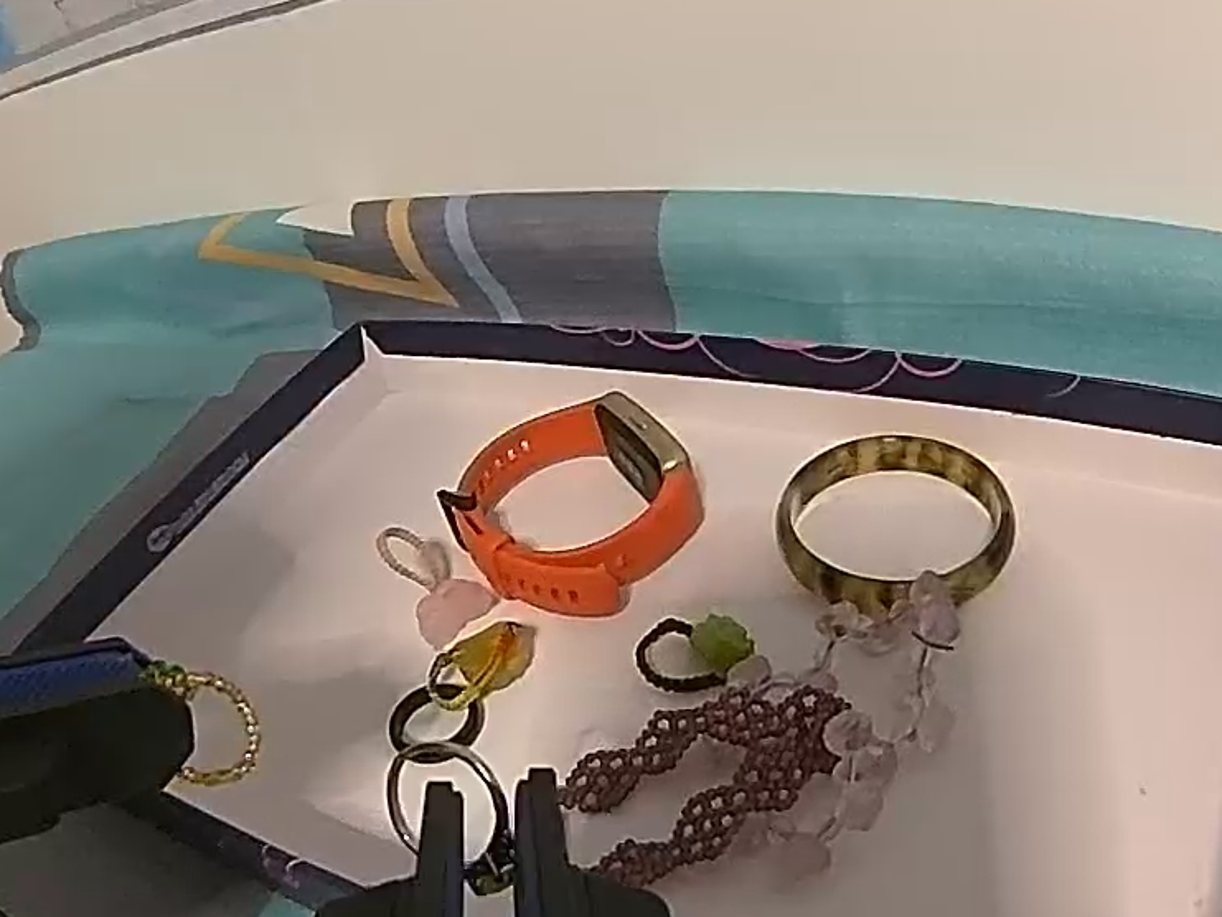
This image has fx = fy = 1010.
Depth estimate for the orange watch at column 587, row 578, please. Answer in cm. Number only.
24
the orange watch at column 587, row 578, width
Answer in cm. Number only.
6
